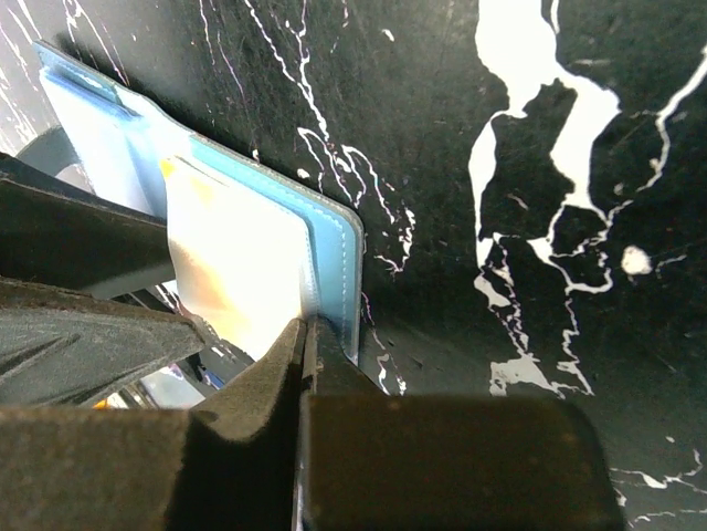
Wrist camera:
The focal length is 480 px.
Input: Point 157,120 and point 384,33: which one is nearer to the camera?
a: point 384,33
b: point 157,120
Output: a
Input: Can you estimate how far point 431,202 is from point 157,120?
a: 175 mm
b: 96 mm
Output: b
Input: What margin of depth does point 145,284 have over point 431,202?
a: 87 mm
b: 181 mm
Output: a
Input: need distance point 384,33 to point 145,284
a: 257 mm
b: 76 mm
c: 41 mm
d: 139 mm
Output: d
Input: Distance of point 384,104 from the lens?
a: 181 mm
b: 86 mm
Output: b
Input: Check whether the distance from the camera to point 530,49 is below 30 mm.
a: No
b: Yes
Output: a
